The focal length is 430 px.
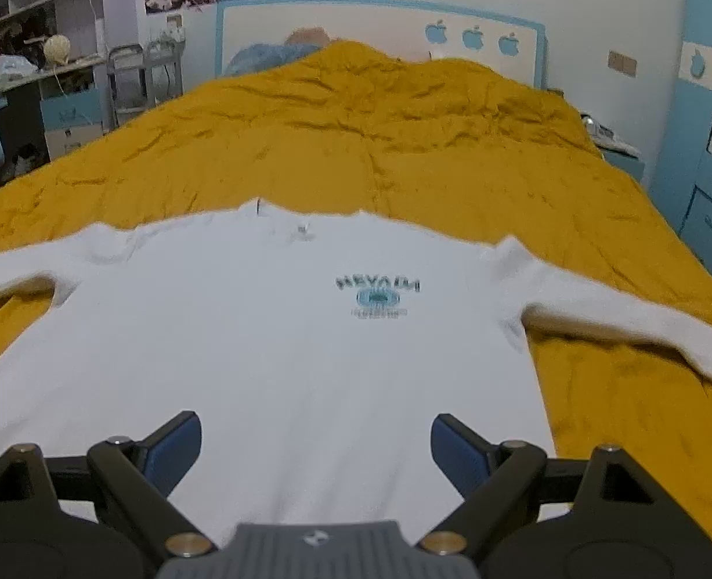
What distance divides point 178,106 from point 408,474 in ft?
4.192

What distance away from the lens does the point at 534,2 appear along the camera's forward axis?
163.8cm

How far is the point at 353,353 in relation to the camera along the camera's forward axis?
40.4cm

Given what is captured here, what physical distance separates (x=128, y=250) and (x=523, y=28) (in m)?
2.005

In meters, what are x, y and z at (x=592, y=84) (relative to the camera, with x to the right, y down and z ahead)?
(1.220, -1.056, 1.807)

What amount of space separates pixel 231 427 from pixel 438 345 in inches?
8.39

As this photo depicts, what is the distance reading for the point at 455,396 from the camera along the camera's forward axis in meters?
0.357

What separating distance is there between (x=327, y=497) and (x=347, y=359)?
0.149 metres

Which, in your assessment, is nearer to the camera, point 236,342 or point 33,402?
point 33,402

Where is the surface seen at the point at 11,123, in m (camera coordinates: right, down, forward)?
(-2.013, -1.042, 1.844)

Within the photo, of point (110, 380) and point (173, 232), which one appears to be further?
point (173, 232)

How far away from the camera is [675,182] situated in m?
1.748

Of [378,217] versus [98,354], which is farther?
[378,217]

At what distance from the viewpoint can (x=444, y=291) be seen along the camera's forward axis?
1.675ft

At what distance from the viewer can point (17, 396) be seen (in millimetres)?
290

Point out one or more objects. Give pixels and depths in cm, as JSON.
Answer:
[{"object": "bedspread", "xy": [381, 129], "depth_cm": 120.9}]

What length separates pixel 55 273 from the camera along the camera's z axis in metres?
0.437

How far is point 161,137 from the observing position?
104.7 cm
